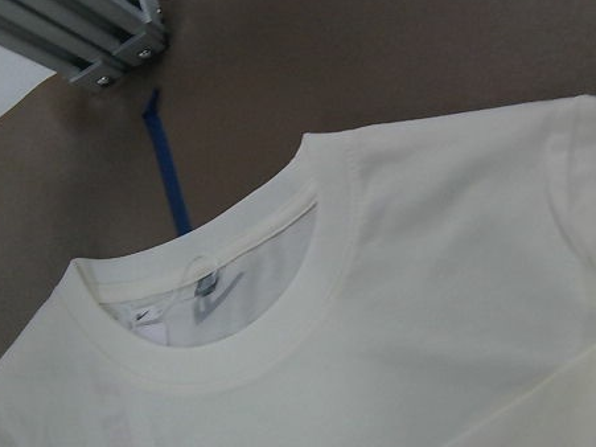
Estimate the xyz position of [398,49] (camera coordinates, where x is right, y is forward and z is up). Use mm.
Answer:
(53, 319, 91)

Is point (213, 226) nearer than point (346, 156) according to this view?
No

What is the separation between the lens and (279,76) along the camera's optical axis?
1.138 feet

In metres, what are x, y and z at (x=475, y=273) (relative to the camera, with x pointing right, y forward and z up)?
(0.084, 0.287, -0.024)

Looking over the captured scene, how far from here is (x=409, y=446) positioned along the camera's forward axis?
0.29 metres

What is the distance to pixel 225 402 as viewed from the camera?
0.33m

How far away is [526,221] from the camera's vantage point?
28.1 centimetres

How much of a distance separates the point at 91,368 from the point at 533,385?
0.25 metres

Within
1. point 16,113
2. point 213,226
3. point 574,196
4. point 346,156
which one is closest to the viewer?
point 574,196

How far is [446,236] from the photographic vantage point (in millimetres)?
296

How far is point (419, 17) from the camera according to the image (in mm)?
316

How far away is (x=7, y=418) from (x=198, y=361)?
0.487 feet

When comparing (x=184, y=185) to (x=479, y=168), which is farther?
(x=184, y=185)

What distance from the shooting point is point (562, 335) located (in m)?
0.27

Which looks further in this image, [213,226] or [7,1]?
[213,226]

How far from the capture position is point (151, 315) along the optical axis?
361 millimetres

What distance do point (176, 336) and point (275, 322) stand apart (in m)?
0.06

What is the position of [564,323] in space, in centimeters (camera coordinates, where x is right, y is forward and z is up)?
(11.9, 26.8, -4.5)

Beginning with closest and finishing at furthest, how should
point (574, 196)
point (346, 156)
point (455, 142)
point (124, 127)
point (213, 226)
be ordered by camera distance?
point (574, 196), point (455, 142), point (346, 156), point (213, 226), point (124, 127)

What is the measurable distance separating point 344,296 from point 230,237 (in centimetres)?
7.6

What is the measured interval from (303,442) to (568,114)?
0.21 m

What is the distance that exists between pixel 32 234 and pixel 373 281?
23.7 cm

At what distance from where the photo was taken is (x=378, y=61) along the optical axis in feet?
1.06
